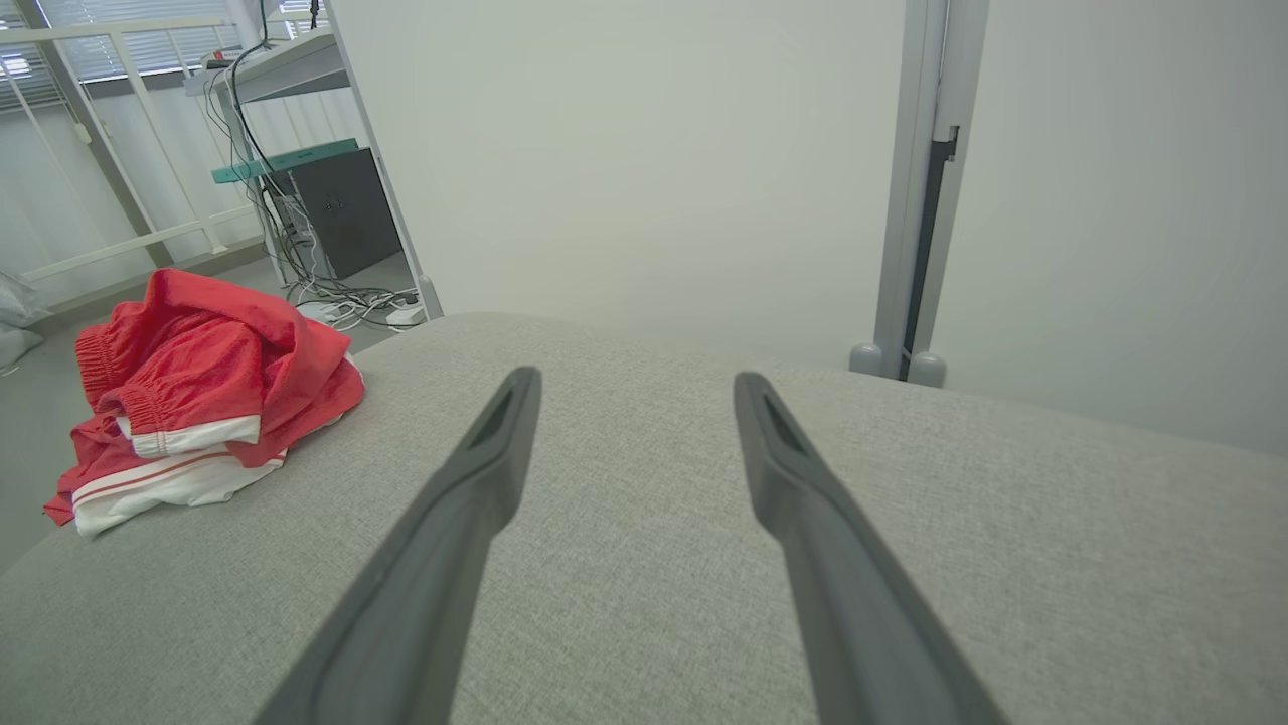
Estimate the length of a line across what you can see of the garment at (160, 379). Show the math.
Real size ≈ 15.4 cm
Opposite edges: (111, 318), (245, 484)
Size in pixels = √((245 - 111)² + (484 - 318)²) = 213 px
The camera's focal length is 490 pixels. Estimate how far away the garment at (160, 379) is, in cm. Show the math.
Distance from the camera = focal length × real size / size in pixels = 490 × 15.4 / 213 = 35.4 cm
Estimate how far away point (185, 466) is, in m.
0.345
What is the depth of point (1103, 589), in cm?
19.2
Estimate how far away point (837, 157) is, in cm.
54.0
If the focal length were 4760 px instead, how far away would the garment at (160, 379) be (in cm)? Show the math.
Distance from the camera = focal length × real size / size in pixels = 4760 × 15.4 / 213 = 344.2 cm
